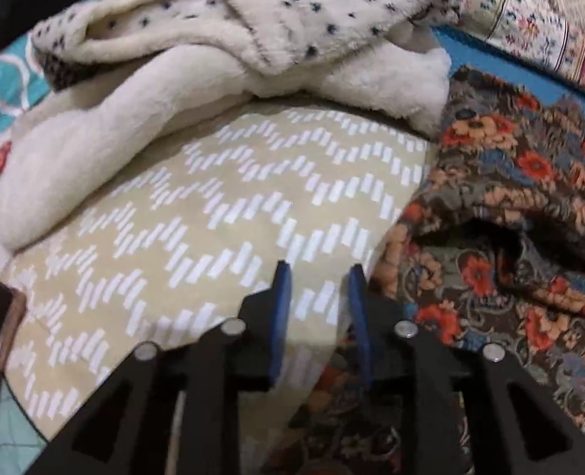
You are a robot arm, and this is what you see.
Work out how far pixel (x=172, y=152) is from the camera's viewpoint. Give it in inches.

7.1

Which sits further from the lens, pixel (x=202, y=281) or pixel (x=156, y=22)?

pixel (x=156, y=22)

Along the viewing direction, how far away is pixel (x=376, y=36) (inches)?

6.4

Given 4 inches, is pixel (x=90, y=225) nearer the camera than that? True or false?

False.

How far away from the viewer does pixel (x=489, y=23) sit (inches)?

11.7

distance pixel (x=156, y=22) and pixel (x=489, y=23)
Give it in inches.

19.1

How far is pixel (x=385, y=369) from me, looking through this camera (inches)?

2.7

